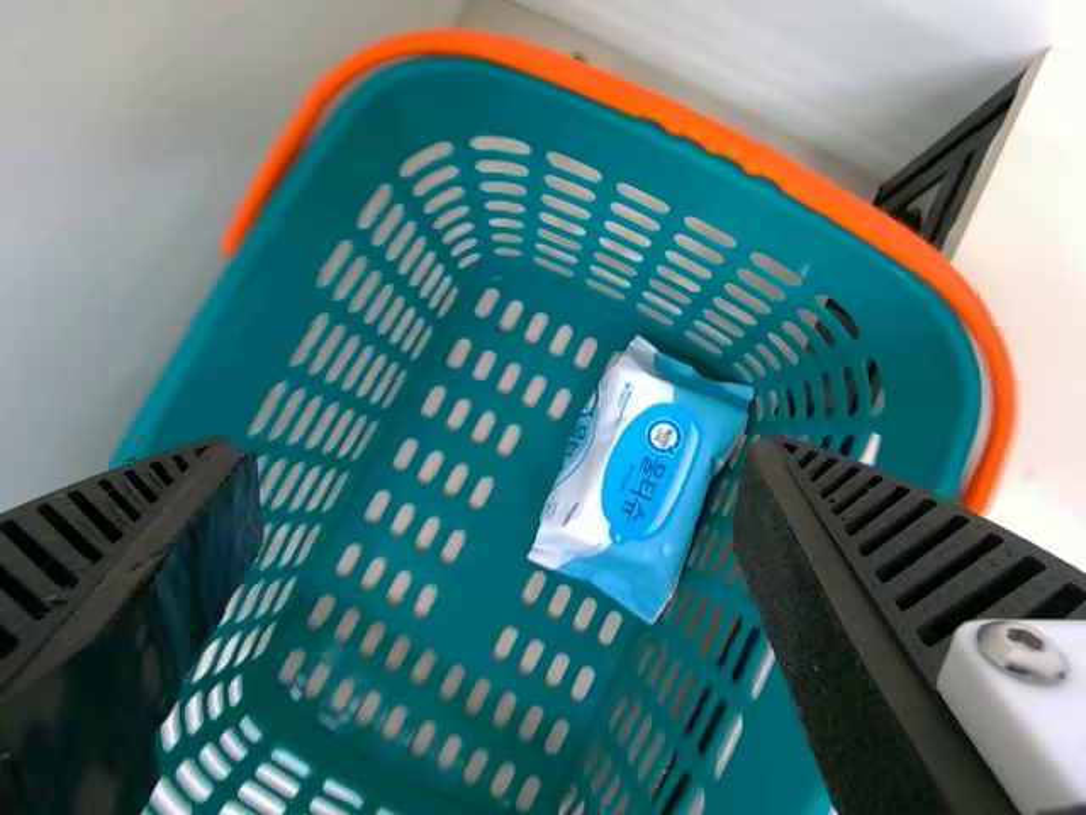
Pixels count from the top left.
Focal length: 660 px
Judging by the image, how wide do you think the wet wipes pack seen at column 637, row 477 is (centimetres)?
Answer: 8.4 centimetres
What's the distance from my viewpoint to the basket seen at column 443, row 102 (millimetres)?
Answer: 259 millimetres
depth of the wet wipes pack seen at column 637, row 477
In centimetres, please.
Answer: 36.6 centimetres
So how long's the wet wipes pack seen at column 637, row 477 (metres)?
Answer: 0.140 metres
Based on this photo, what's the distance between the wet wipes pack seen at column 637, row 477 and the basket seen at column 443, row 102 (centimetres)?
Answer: 21.3 centimetres
